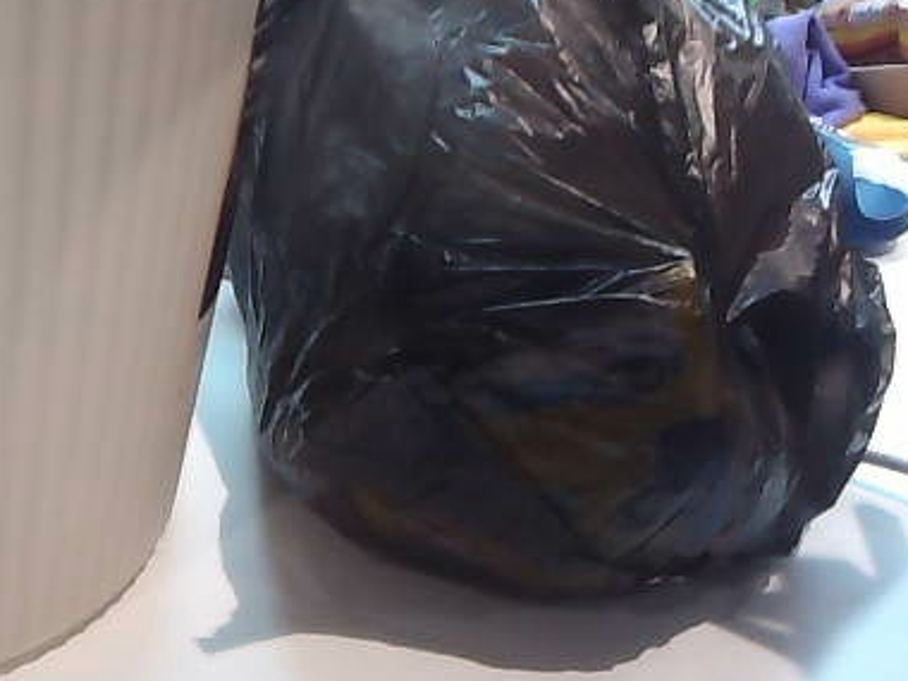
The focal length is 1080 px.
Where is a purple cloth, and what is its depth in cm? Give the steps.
Position in the image: (816, 65)
Opposite edges: (791, 18), (845, 125)
Size in the image = sqrt((845 - 791)**2 + (125 - 18)**2) = 120 px
Physical size ~ 10.3 cm
Distance from the camera = focal length * physical size / size in the image = 1080 * 10.3 / 120 = 92.7 cm
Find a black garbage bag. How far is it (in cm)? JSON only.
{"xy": [572, 340], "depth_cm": 31.0}
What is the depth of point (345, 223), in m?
0.368
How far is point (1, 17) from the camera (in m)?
0.202
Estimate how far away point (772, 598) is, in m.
0.403
